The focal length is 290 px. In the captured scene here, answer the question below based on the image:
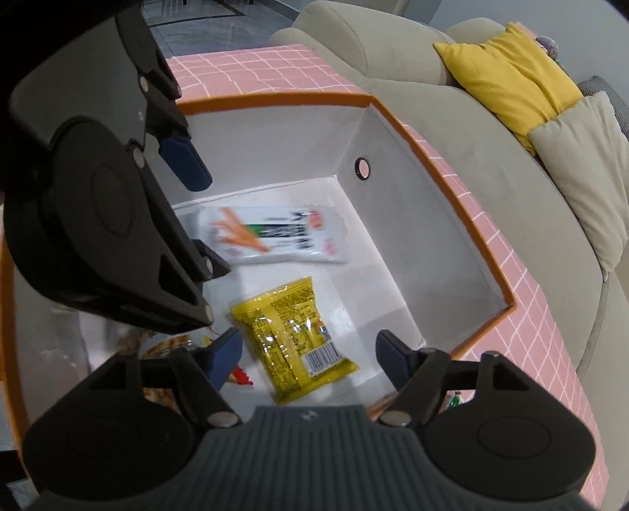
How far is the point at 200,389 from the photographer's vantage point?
68 mm

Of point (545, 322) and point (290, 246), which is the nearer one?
point (290, 246)

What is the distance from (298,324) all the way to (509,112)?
767mm

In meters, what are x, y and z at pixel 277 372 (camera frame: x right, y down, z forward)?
(-0.023, 0.077, 0.205)

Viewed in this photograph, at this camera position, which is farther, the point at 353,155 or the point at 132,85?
the point at 353,155

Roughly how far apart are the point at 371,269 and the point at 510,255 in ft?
0.841

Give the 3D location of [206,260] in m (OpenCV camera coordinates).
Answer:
(-0.045, -0.002, 0.124)

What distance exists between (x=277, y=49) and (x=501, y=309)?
570mm

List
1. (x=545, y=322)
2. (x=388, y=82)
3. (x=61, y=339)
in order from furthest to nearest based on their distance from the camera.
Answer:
(x=388, y=82)
(x=545, y=322)
(x=61, y=339)

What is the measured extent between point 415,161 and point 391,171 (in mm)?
31

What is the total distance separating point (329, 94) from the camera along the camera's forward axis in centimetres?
21.0

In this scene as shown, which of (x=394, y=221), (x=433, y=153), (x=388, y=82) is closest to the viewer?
(x=394, y=221)

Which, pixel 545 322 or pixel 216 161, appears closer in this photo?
pixel 216 161

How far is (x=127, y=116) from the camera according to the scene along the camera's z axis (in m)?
0.071

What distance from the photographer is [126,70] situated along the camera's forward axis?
73 millimetres

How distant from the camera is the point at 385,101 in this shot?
483 mm

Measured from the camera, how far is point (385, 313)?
26.4cm

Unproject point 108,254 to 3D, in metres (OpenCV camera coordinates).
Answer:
(-0.043, -0.002, 0.052)

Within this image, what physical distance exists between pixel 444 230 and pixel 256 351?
6.77 inches

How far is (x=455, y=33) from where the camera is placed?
0.740m

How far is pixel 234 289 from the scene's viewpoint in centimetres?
23.8

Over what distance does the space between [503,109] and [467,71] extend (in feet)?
0.486

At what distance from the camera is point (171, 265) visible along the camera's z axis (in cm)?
8.3
